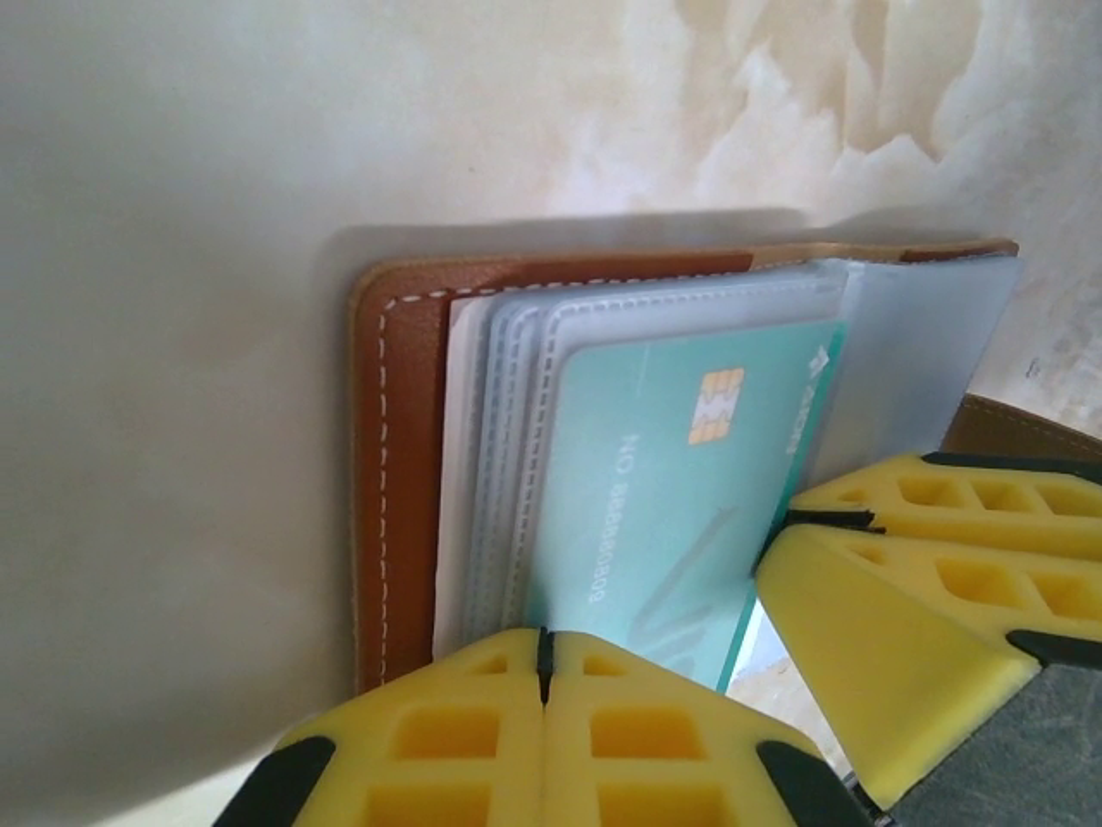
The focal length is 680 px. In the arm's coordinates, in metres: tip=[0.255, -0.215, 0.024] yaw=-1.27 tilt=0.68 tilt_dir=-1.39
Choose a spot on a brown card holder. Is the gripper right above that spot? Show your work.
Brown card holder: at (403, 297)
Going straight down, the gripper lands at: (494, 614)
Gap right in the picture: about -0.012 m
Gap up in the picture: about 0.054 m
Picture right, in the arm's axes = (cos(yaw), sin(yaw)) = (cos(-1.27), sin(-1.27)) = (0.296, -0.955)
Picture up, in the arm's axes = (-sin(yaw), cos(yaw)) = (0.955, 0.296)
Move = gap right * picture right + gap up * picture up = -0.012 * (0.296, -0.955) + 0.054 * (0.955, 0.296) = (0.048, 0.027) m
Goal = tip + move = (0.255, -0.215) + (0.048, 0.027) = (0.303, -0.188) m
Distance to move = sqrt(0.048^2 + 0.027^2) = 0.055 m
Lined up (within 0.02 m)? 0.055 >= 0.02, so no
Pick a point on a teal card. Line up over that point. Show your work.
Teal card: at (679, 435)
Going straight down, the gripper lands at: (494, 614)
Gap right in the picture: about 0.023 m
Gap up in the picture: about 0.028 m
Picture right, in the arm's axes = (cos(yaw), sin(yaw)) = (cos(-1.27), sin(-1.27)) = (0.296, -0.955)
Picture up, in the arm's axes = (-sin(yaw), cos(yaw)) = (0.955, 0.296)
Move = gap right * picture right + gap up * picture up = 0.023 * (0.296, -0.955) + 0.028 * (0.955, 0.296) = (0.034, -0.014) m
Goal = tip + move = (0.255, -0.215) + (0.034, -0.014) = (0.289, -0.229) m
Distance to move = sqrt(0.034^2 + (-0.014)^2) = 0.037 m
Already lined up (within 0.02 m)? 0.037 >= 0.02, so no
